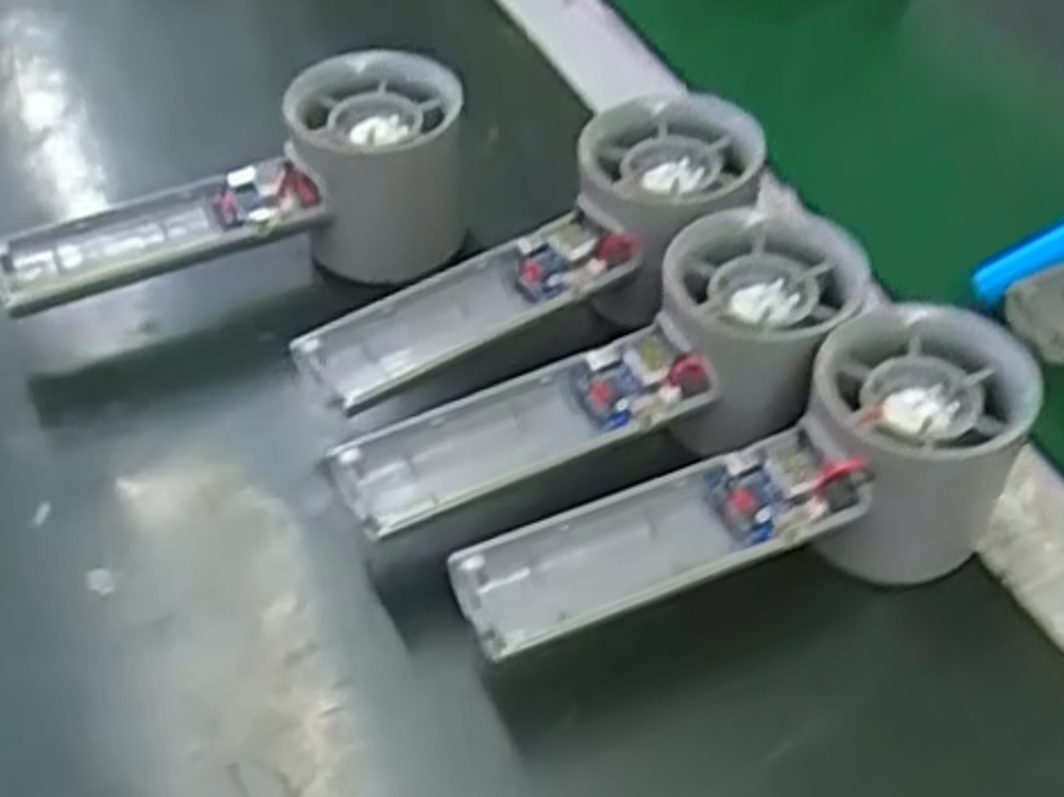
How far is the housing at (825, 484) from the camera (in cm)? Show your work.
Endpoints: (483, 661), (1021, 341)
True size ≈ 16.9 cm
Apparent size = sqrt((1021 - 483)^2 + (661 - 341)^2) = 626 px
Focal length ≈ 1270 px
Depth = focal length * true size / apparent size = 1270 * 16.9 / 626 = 34.3 cm
